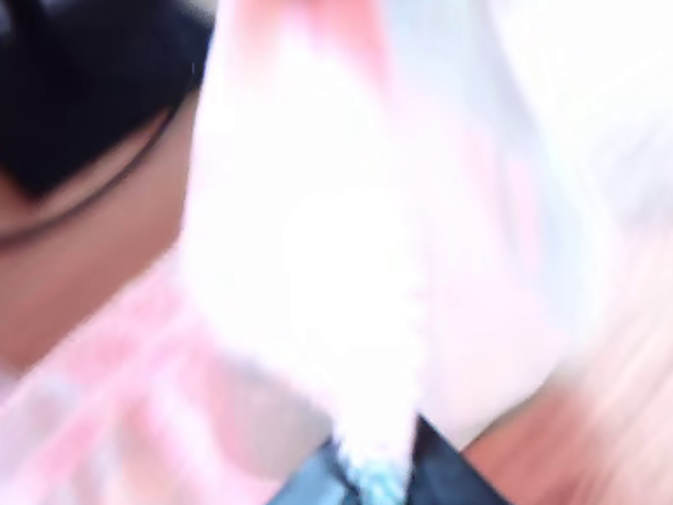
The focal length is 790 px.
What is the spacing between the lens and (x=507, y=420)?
34.0 centimetres

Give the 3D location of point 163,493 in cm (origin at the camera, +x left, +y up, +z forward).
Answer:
(7.7, -10.8, 35.5)

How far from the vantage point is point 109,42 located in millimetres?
572

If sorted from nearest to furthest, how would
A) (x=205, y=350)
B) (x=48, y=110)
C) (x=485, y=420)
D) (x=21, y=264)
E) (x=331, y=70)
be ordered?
1. (x=331, y=70)
2. (x=485, y=420)
3. (x=205, y=350)
4. (x=21, y=264)
5. (x=48, y=110)

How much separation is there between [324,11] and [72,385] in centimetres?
29.7

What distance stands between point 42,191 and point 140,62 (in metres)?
0.120

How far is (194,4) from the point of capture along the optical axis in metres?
0.597

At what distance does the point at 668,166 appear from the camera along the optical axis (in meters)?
0.405

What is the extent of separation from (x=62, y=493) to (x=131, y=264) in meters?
0.131

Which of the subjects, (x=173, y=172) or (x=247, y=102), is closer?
(x=247, y=102)

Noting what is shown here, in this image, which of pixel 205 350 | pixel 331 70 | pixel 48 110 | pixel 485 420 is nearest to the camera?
pixel 331 70

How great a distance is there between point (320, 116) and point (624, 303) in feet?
0.819

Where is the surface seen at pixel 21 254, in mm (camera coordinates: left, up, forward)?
(184, -1, 470)

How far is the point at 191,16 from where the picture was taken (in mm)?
573

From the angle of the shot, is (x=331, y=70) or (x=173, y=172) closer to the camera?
(x=331, y=70)

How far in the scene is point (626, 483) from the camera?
0.313 meters

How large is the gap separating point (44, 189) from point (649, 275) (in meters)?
0.353

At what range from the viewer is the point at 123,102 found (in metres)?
0.528

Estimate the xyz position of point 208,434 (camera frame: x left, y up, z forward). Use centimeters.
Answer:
(5.9, -8.4, 36.9)

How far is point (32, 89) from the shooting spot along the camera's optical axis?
554 millimetres

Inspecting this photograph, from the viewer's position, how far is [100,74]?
21.70 inches

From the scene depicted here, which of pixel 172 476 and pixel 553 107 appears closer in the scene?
pixel 172 476

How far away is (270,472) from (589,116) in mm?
260
